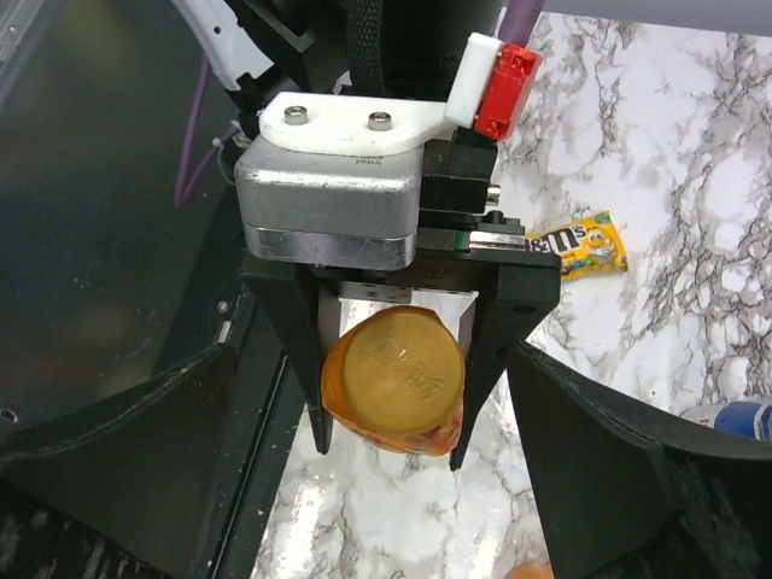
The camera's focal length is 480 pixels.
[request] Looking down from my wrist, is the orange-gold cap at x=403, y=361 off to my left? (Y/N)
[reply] N
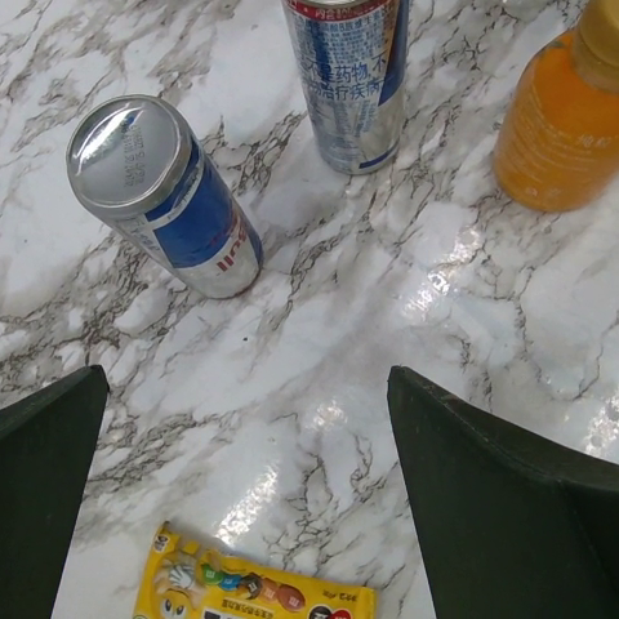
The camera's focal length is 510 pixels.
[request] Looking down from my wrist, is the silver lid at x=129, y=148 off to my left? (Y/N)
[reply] Y
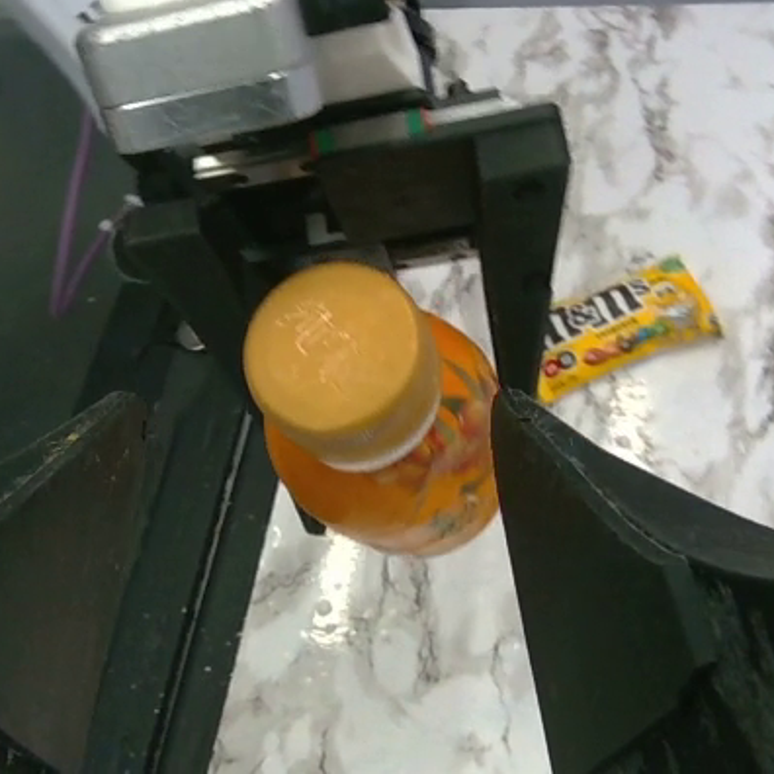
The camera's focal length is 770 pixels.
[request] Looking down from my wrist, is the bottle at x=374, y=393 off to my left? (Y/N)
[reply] N
